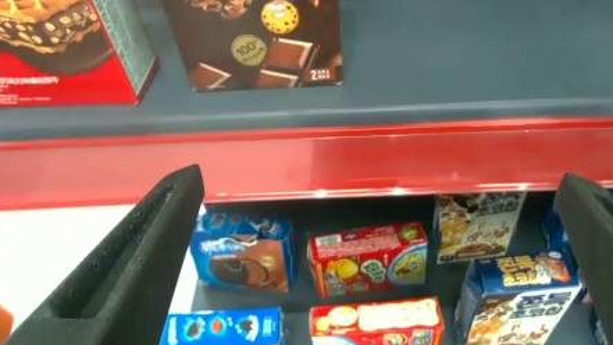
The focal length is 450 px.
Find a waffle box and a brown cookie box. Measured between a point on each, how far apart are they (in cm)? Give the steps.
Waffle box: pixel (31, 25), depth ≈ 21.8 cm
Brown cookie box: pixel (252, 18), depth ≈ 22.7 cm
Offset across the image ≈ 10.7 cm
Depth offset = 22.7 − 21.8 = 0.9 cm
Total distance = √(offset across the image² + depth offset²) = √(10.7² + 0.9²) = 10.7 cm
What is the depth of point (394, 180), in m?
0.249
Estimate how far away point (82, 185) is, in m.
0.250
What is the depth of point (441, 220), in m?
0.546
